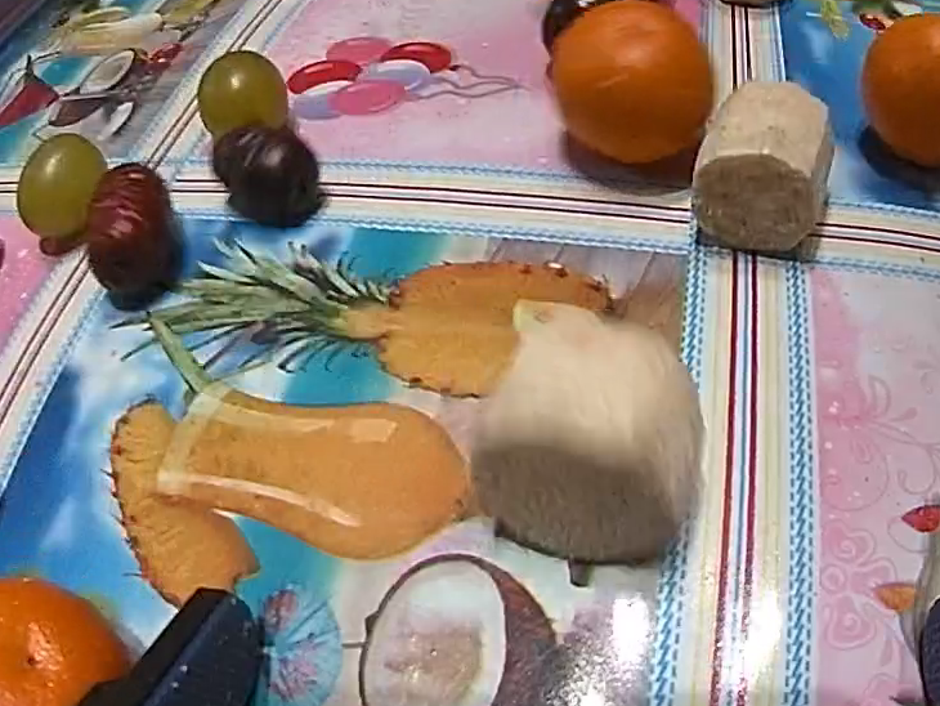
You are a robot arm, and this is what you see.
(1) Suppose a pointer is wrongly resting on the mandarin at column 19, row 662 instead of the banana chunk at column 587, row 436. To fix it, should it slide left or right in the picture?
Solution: right
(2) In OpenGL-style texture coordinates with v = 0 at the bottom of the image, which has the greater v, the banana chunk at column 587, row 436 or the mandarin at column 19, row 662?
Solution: the banana chunk
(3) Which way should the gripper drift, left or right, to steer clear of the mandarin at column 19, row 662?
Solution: right
